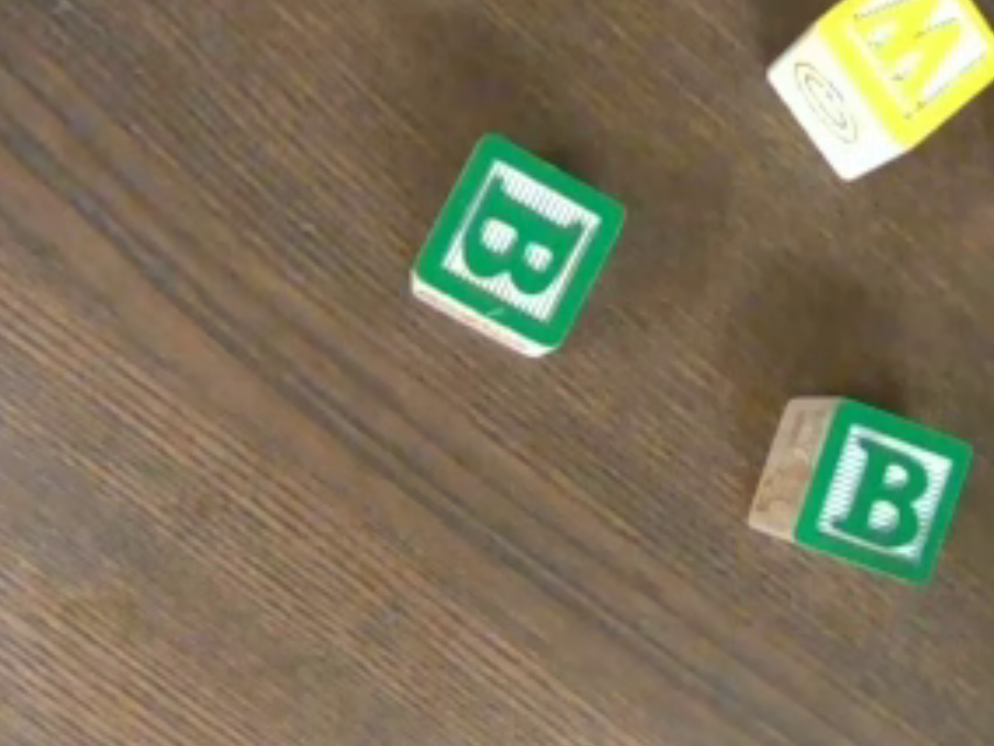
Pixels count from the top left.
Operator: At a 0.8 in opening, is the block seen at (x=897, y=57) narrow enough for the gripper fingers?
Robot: No.
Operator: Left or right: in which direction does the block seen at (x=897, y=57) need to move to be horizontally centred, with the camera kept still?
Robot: Left.
